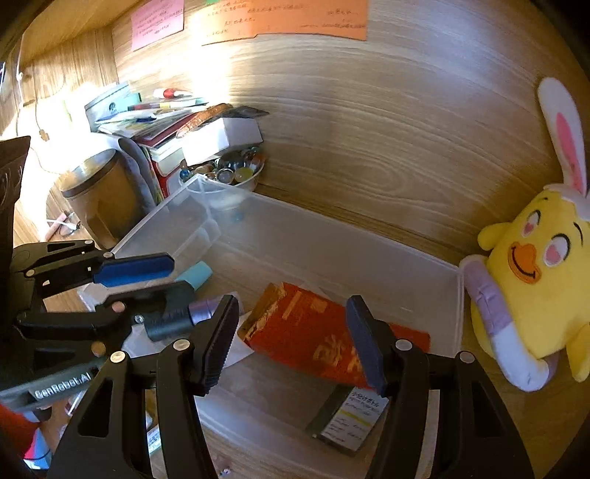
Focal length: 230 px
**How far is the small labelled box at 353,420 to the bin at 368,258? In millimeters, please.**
Approximately 121 mm

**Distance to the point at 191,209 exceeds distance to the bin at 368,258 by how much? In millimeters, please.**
Approximately 41 mm

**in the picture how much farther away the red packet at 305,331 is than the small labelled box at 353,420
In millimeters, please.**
Approximately 43 mm

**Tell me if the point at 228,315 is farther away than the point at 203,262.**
No

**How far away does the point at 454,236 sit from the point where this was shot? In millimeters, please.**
Approximately 237 mm

